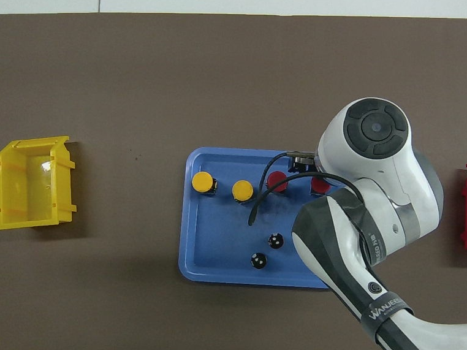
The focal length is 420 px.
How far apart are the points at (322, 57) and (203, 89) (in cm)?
26.1
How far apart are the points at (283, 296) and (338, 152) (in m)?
0.45
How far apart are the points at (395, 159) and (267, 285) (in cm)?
46.6
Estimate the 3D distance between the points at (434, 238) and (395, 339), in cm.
50.2
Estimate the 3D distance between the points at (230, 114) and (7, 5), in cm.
54.8
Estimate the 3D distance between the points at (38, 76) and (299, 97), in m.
0.55
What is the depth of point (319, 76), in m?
0.89
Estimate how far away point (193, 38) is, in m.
0.89
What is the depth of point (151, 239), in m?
0.85
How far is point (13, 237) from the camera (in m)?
0.84
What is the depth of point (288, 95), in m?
0.88
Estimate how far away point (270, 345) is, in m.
0.82
